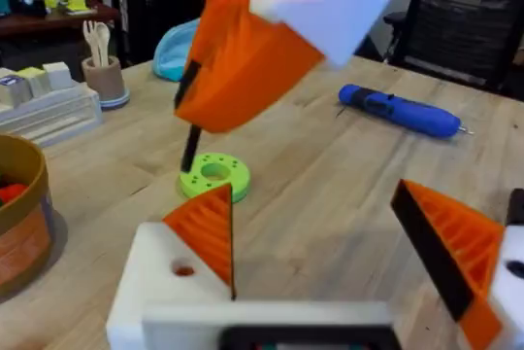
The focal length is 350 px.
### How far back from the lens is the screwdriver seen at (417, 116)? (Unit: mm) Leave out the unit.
585

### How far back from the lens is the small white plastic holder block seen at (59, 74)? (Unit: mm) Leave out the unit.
510

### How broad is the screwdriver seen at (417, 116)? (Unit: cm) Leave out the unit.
4.4

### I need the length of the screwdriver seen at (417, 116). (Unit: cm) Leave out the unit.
23.6

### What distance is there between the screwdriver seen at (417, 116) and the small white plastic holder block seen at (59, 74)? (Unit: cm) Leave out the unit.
56.4

